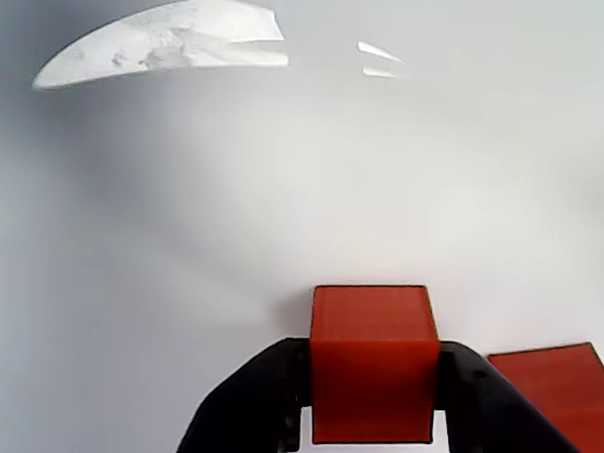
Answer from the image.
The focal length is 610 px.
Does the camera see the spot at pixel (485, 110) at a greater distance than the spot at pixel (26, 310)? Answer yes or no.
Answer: no
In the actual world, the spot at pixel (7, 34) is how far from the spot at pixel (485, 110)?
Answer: 9.1 centimetres
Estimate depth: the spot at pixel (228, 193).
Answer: 10.3 centimetres
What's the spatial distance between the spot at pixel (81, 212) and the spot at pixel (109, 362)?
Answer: 3.3 centimetres
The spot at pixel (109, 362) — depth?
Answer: 11.8 centimetres
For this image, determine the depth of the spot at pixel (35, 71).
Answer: 9.9 centimetres
